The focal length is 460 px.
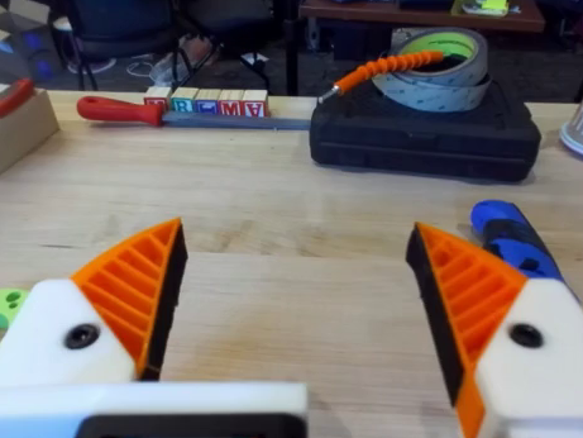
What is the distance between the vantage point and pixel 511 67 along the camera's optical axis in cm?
283.3

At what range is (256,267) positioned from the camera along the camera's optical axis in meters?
0.40

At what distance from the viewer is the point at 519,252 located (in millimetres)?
354

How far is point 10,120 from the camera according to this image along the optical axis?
1.665ft

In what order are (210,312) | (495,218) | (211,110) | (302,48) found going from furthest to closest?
(302,48)
(211,110)
(495,218)
(210,312)

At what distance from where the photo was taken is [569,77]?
2.71 metres

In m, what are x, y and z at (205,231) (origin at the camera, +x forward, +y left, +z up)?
(0.433, 0.080, -0.011)

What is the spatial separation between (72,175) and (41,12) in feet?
9.64

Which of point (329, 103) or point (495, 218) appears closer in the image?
point (495, 218)

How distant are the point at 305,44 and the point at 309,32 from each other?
86 millimetres

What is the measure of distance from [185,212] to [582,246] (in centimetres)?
36.9

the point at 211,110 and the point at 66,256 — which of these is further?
the point at 211,110

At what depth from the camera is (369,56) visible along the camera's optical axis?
151.6 centimetres

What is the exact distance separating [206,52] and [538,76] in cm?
198.4

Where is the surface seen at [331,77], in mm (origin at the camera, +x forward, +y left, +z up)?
(2800, -247, 861)

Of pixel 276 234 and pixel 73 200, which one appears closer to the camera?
pixel 276 234

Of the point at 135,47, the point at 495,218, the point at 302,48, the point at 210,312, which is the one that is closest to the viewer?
the point at 210,312

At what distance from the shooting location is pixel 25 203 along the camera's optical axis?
46.7 cm

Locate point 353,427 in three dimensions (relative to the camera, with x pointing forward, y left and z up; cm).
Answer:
(29.2, -3.9, -13.0)

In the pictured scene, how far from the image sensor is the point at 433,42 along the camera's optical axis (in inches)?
20.85

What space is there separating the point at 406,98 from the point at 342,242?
17.7 cm

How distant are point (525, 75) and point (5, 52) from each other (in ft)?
10.41

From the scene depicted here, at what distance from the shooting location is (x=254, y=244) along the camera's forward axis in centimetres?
41.8
